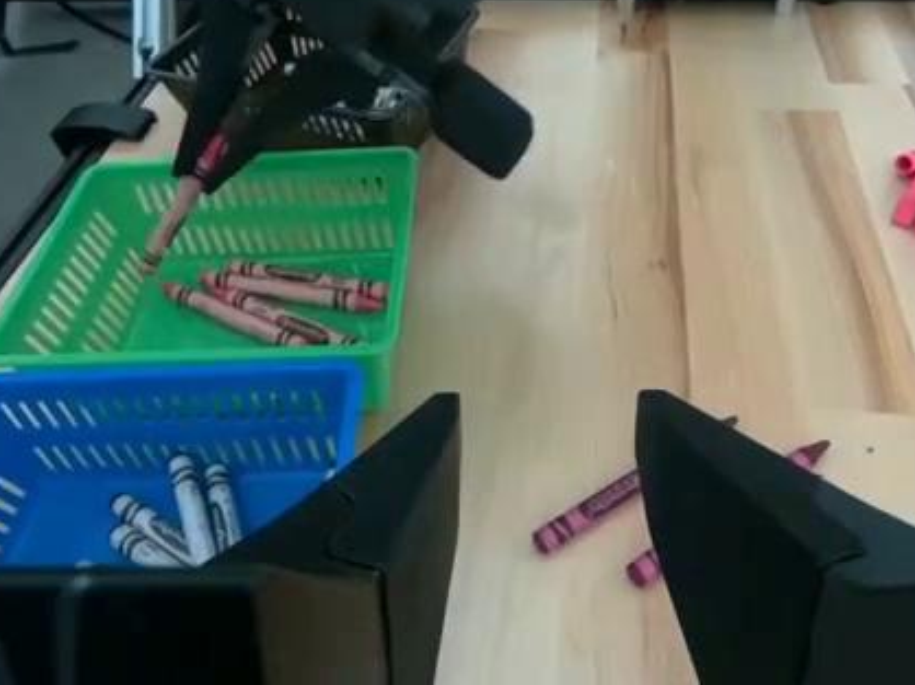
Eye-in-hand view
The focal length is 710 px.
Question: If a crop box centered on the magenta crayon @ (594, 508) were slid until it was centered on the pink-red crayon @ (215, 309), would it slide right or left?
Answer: left

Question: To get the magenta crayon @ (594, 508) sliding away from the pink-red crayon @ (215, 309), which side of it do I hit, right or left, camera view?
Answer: left

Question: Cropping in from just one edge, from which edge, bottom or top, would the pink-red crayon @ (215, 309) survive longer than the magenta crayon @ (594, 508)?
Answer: bottom

